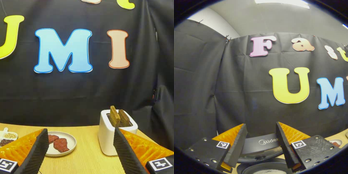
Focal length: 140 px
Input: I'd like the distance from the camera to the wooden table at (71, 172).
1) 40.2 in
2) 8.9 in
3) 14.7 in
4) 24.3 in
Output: 3) 14.7 in
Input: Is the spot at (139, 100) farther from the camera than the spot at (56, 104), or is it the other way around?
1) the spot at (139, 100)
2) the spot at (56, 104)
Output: 1) the spot at (139, 100)
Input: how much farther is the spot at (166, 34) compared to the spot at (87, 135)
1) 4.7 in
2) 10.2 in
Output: 1) 4.7 in
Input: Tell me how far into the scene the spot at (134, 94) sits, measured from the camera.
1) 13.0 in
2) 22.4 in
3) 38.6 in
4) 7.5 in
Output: 3) 38.6 in
